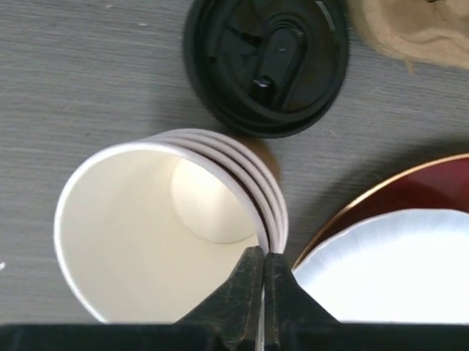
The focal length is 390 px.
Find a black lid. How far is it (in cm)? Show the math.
Pixel: (267, 52)
Edges: (184, 56), (347, 56)
Size in the image = 347 - 184 = 163 px
Real size ~ 8.4 cm
Distance = focal length * real size / size in the image = 390 * 8.4 / 163 = 20.1 cm
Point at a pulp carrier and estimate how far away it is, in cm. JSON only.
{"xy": [449, 14], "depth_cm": 22.1}
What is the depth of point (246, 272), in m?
0.12
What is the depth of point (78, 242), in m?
0.16
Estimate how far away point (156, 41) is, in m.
0.25
